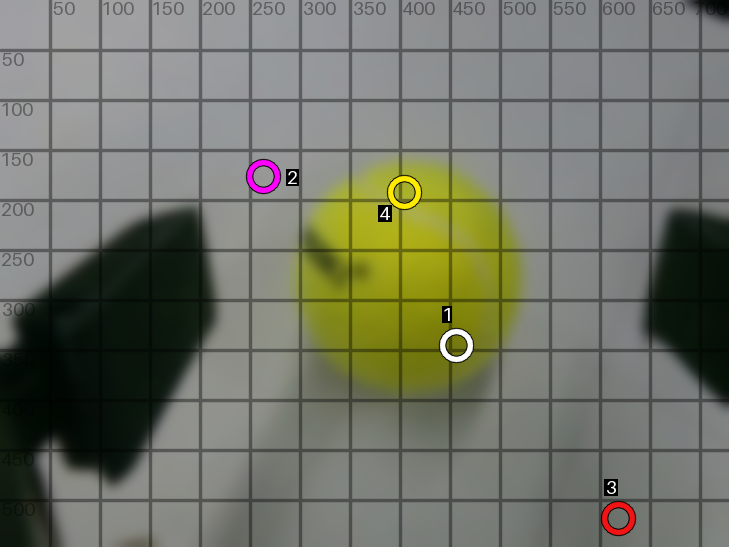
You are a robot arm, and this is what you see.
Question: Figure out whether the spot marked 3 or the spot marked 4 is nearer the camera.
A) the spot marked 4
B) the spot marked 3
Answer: A

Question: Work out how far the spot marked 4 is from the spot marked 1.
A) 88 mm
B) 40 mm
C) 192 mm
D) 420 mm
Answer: B

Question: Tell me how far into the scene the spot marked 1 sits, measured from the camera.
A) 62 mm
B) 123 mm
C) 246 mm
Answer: B

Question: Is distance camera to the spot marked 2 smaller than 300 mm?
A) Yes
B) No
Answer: A

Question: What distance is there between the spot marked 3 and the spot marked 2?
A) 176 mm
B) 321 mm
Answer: A

